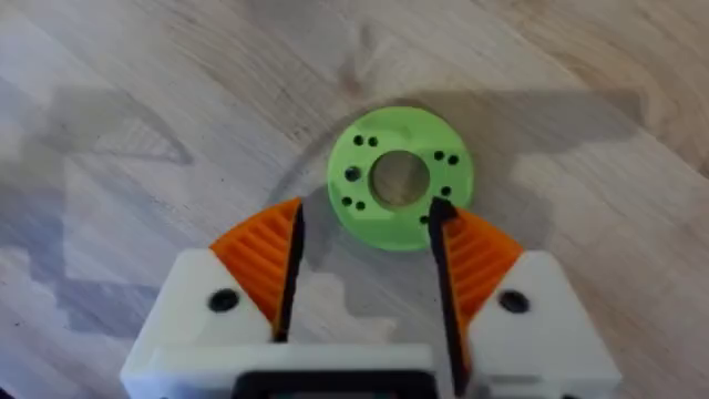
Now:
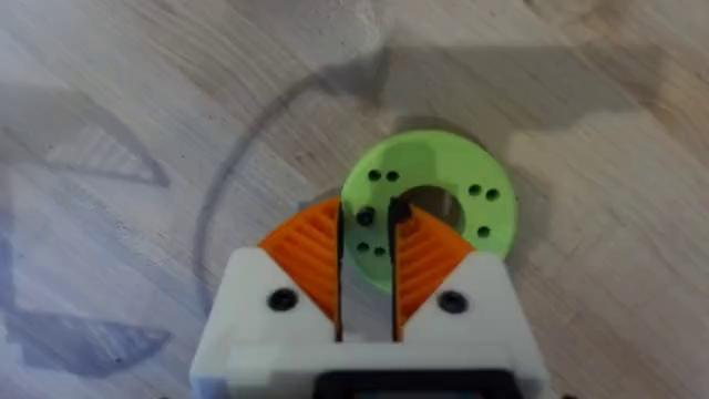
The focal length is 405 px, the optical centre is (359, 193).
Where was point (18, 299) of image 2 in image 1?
[66, 270]
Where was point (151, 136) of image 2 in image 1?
[177, 123]
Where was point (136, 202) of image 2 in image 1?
[166, 178]
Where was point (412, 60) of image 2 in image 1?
[383, 48]
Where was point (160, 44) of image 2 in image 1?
[184, 48]
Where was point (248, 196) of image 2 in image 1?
[257, 168]
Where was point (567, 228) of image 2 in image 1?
[522, 180]
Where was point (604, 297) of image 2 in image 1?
[560, 239]
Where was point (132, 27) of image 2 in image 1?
[163, 36]
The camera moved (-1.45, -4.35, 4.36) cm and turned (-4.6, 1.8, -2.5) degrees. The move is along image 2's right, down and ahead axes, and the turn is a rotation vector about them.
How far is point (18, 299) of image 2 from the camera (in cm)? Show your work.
Match in image 1: (66, 270)
Lens distortion: small
Without the rotation = (66, 270) rotated by (4.6, -1.8, 2.5) degrees = (47, 225)
Shift in y = 225 - 299 = -74 px
Pixels from centre = 225 - 193 = 32 px
Depth = (focal length × move down - pixels from centre × move ahead) / shift = (405 × (-4.35) - 32 × 4.36) / (-74) = (-1761.75 - 139.52) / (-74) = -1901.27 / (-74) = 25.7 cm
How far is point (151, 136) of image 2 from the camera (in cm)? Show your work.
Match in image 1: (177, 123)
Lens distortion: small
Without the rotation = (177, 123) rotated by (4.6, -1.8, 2.5) degrees = (162, 79)
Shift in y = 79 - 136 = -57 px
Pixels from centre = 79 - 193 = -114 px
Depth = (focal length × move down - pixels from centre × move ahead) / shift = (405 × (-4.35) - (-114) × 4.36) / (-57) = (-1761.75 - (-497.04)) / (-57) = -1264.71 / (-57) = 22.2 cm
